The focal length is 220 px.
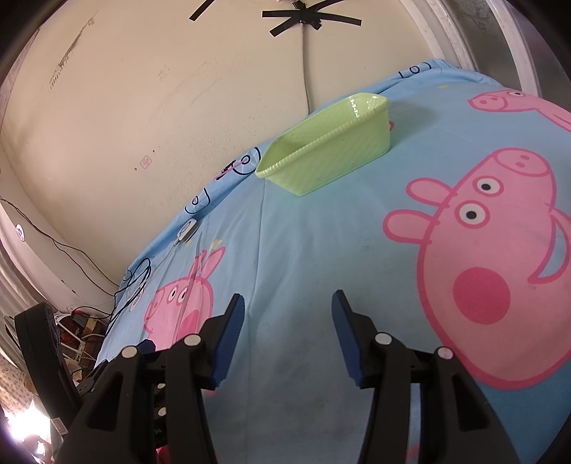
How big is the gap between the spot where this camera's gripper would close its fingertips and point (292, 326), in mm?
21

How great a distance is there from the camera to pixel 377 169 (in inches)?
7.81

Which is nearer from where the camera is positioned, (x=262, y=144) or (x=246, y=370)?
(x=246, y=370)

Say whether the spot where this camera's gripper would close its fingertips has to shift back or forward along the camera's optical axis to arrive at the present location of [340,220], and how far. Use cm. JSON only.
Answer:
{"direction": "forward", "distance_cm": 5.2}

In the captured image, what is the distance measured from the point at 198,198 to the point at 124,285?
0.478 m

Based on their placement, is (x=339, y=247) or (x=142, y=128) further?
(x=142, y=128)

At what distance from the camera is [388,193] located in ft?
0.540

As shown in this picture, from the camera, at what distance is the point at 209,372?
0.066 metres

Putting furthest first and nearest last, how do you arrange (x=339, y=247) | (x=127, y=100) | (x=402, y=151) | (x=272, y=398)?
(x=127, y=100)
(x=402, y=151)
(x=339, y=247)
(x=272, y=398)

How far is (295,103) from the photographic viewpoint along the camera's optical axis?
395 millimetres

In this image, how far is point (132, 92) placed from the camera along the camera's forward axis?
0.325 meters

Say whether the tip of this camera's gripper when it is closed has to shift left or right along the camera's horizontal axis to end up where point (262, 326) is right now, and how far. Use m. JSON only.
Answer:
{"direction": "left", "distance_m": 0.020}

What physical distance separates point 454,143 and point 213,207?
462 mm

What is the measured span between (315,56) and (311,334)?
0.491m

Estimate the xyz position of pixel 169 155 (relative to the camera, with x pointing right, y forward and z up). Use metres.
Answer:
(-0.283, 0.440, 0.211)

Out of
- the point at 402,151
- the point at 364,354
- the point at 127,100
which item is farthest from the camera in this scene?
the point at 127,100

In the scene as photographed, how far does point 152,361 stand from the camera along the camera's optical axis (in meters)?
0.069

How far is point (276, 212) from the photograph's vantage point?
268 mm

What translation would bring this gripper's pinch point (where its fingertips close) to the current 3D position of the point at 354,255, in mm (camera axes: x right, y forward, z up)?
(46, 18, 29)

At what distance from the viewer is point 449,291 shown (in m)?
0.088

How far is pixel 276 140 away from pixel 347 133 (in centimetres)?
18.3

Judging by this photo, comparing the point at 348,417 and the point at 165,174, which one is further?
the point at 165,174

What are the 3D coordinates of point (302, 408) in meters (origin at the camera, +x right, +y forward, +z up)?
(0.008, 0.094, -0.090)

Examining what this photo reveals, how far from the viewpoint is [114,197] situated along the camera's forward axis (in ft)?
1.572

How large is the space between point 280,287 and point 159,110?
1.604 ft

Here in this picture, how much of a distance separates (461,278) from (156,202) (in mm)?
628

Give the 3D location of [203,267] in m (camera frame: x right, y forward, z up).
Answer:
(-0.118, 0.292, -0.033)
